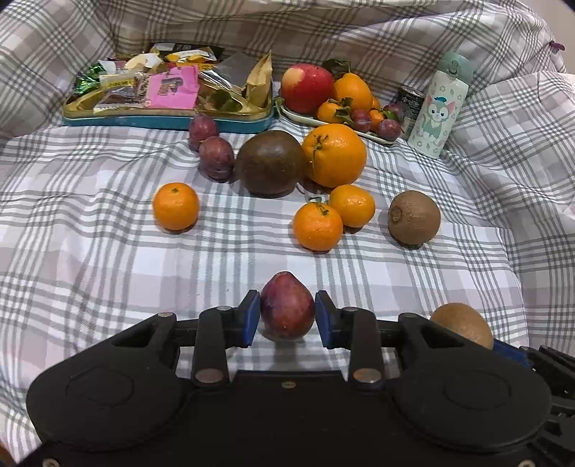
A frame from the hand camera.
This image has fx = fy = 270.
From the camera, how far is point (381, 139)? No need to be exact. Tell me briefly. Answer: Looks like 370 millimetres.
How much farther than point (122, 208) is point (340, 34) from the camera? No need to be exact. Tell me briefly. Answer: 135 millimetres more distance.
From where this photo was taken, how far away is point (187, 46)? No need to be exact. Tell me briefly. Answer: 356 millimetres.
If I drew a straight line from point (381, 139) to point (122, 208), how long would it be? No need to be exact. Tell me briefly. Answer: roughly 353 millimetres
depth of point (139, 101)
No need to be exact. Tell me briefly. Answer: About 264 millimetres.
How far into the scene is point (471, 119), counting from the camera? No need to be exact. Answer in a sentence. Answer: It's roughly 364 millimetres from the lens.
